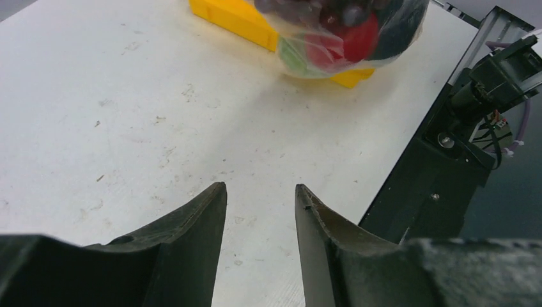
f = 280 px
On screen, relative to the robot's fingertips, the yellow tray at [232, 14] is higher.
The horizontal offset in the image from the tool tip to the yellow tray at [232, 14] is 6.4 centimeters to the left.
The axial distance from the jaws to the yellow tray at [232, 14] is 40.8 centimeters.
